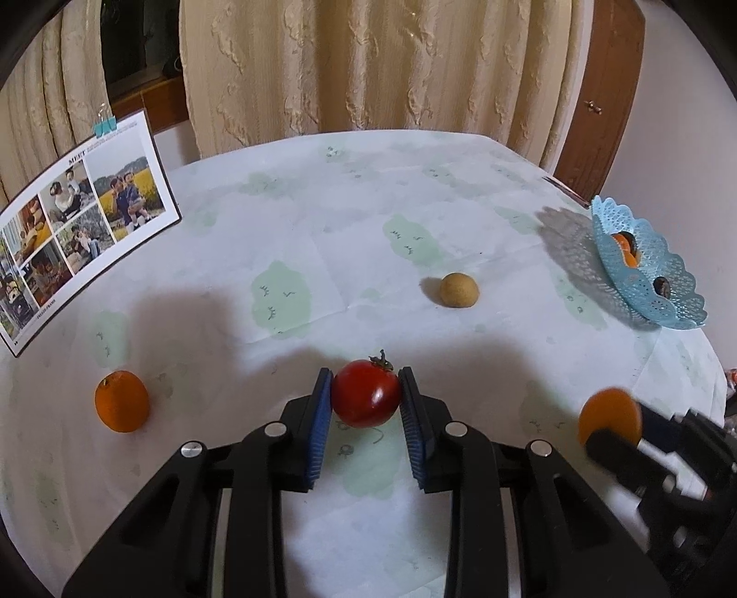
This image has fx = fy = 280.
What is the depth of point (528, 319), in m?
0.192
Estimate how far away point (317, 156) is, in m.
0.350
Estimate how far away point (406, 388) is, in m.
0.106
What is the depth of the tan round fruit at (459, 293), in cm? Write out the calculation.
Physical span ≈ 2.4 cm
Endpoints: (459, 273), (459, 307)
Span in pixels = 307 − 273 = 34 px
Distance = focal length × physical span / span in pixels = 280 × 2.4 / 34 = 19.8 cm
